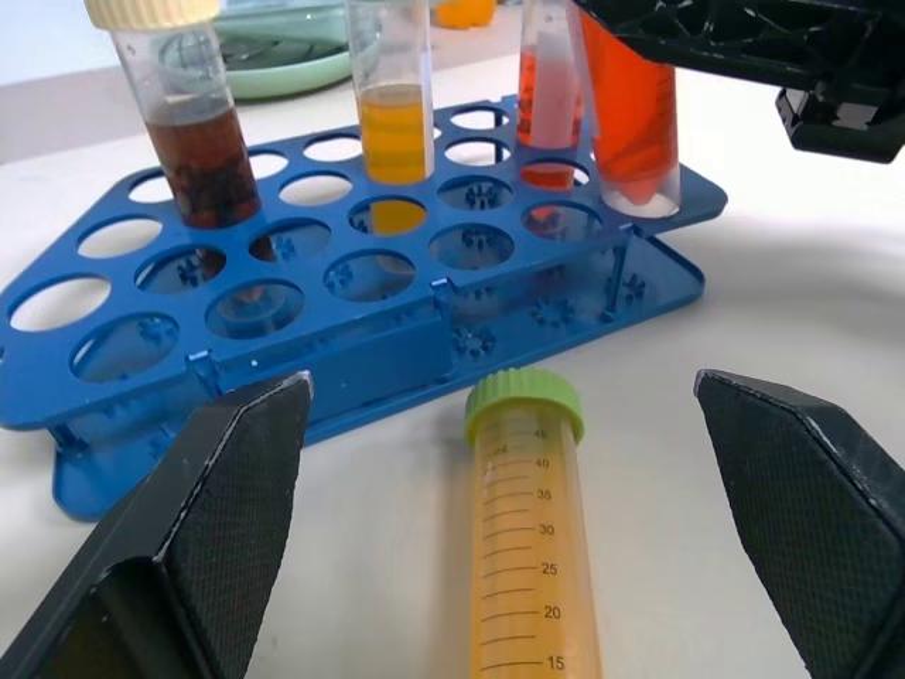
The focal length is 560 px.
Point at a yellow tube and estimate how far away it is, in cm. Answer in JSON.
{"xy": [532, 597], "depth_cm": 12.0}
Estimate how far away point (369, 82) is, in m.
0.196
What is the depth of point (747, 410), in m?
0.086
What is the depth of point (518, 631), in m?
0.117
